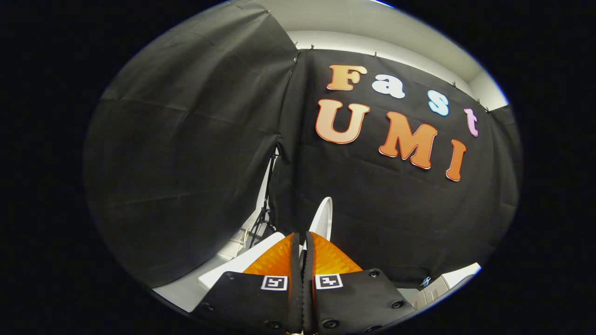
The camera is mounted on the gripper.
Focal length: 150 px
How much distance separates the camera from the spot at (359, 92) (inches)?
33.3 inches from the camera.
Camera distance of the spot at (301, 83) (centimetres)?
99.9 centimetres, roughly.
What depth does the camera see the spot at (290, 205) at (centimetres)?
I'd estimate 126.1 centimetres.
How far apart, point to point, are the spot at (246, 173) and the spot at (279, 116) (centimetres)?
I'd say 56.1 centimetres.
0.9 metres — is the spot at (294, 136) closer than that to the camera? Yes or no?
No.
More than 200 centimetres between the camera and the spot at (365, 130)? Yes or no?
No.
